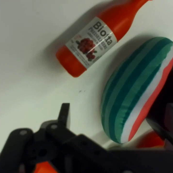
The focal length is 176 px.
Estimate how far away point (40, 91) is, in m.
0.19
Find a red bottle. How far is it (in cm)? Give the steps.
Pixel: (94, 40)
Endpoints: (93, 19), (115, 44)
Apparent size = √((115 - 93)² + (44 - 19)²) = 33 px
True size ≈ 3.0 cm
Distance from the camera = focal length × true size / apparent size = 176 × 3.0 / 33 = 16.0 cm
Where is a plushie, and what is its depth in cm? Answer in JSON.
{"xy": [132, 91], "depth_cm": 17.2}
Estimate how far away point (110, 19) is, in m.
0.15
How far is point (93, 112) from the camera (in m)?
0.23
